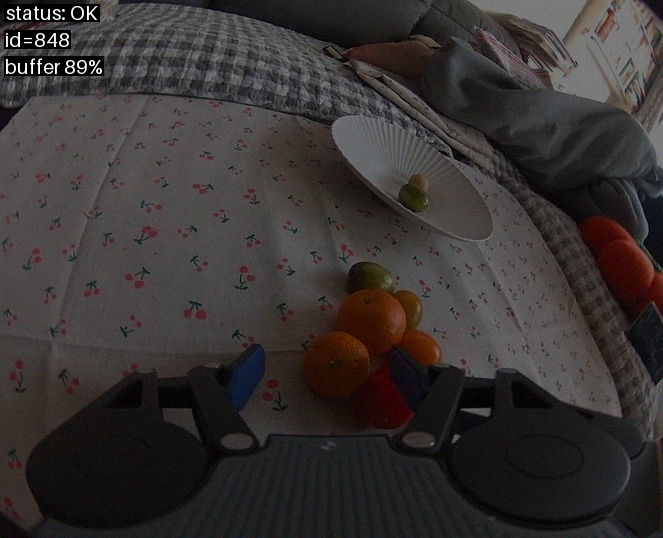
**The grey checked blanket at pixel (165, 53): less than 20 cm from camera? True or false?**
False

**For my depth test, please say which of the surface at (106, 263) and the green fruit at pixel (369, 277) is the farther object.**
The green fruit at pixel (369, 277)

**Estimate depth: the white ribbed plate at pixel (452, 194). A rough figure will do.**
37 cm

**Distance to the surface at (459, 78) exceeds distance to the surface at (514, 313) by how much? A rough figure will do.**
18 cm

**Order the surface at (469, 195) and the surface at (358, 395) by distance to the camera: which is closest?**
The surface at (358, 395)

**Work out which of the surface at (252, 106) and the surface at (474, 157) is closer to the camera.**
The surface at (252, 106)

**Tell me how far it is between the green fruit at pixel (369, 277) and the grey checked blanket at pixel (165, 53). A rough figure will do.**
38 cm

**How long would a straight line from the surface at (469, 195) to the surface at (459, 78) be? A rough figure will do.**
33 cm

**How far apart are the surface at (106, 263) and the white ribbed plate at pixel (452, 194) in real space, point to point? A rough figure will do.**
38 cm

